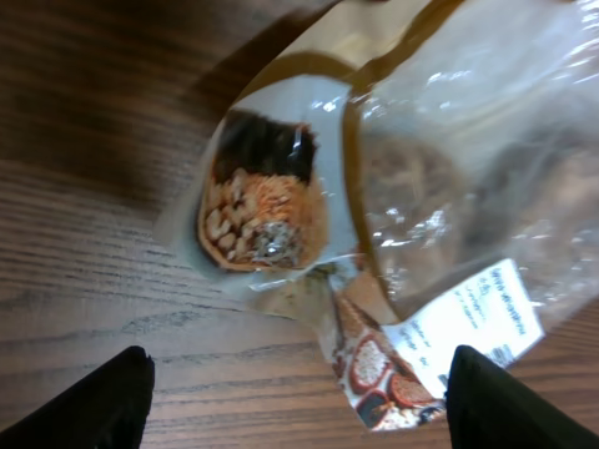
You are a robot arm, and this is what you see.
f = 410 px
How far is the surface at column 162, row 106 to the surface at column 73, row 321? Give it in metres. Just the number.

0.074

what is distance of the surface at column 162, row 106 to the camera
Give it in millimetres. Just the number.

101

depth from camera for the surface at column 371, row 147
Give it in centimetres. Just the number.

10.6

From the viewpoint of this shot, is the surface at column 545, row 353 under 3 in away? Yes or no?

No.

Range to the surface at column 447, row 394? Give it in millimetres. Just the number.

85

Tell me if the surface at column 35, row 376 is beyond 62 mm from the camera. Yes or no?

Yes.

